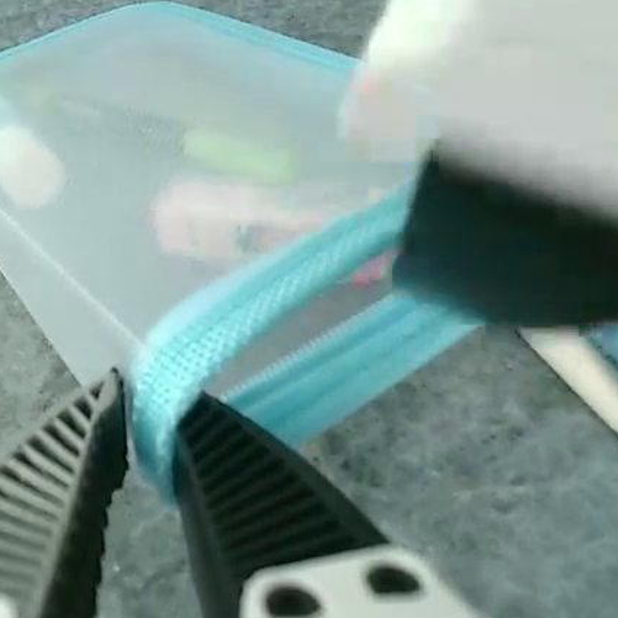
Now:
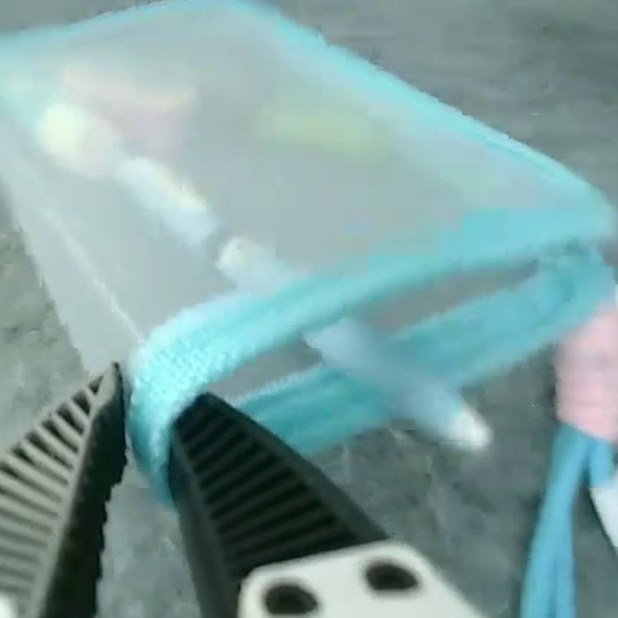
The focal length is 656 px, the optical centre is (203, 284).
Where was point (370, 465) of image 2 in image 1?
hidden
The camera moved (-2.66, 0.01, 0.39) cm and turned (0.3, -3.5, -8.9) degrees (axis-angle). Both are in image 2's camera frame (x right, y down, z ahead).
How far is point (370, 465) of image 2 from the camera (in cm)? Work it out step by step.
In image 1: hidden, so can't triangulate
Depth: about 17.6 cm
